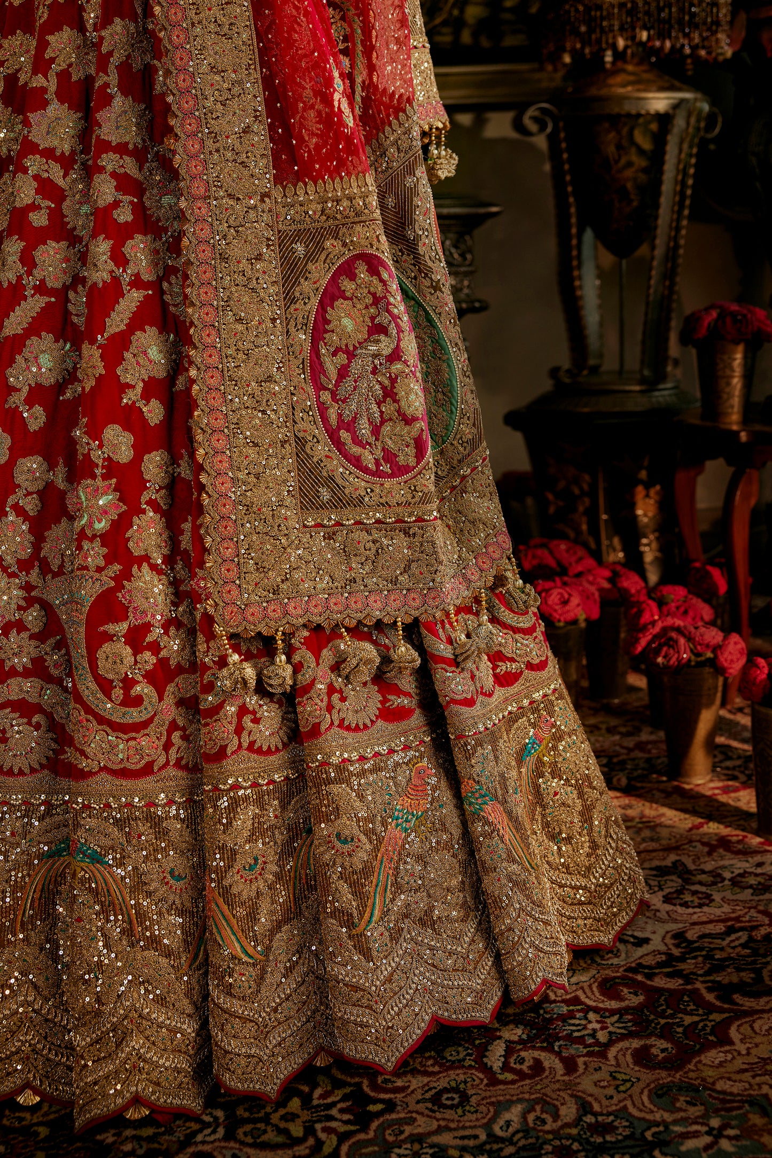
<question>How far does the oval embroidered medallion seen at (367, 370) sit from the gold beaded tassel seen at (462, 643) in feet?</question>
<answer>0.8</answer>
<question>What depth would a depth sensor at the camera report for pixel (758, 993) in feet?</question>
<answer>4.9</answer>
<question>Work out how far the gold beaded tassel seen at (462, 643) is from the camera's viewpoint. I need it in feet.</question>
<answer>4.7</answer>
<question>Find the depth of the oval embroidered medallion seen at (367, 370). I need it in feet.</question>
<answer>4.6</answer>
